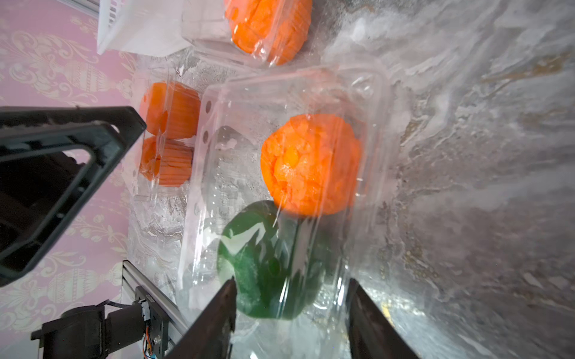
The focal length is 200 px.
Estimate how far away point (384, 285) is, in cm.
12.6
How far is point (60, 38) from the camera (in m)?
0.567
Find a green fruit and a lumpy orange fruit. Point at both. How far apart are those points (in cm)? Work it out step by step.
Green fruit: pixel (272, 249), depth: about 11.0 cm
Lumpy orange fruit: pixel (312, 151), depth: about 10.9 cm
Difference across the image: about 5.4 cm
Depth difference = 11.0 - 10.9 = 0.1 cm
Distance = sqrt(difference across the image^2 + depth difference^2) = sqrt(5.4^2 + 0.1^2) = 5.4 cm
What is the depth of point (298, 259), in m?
0.109
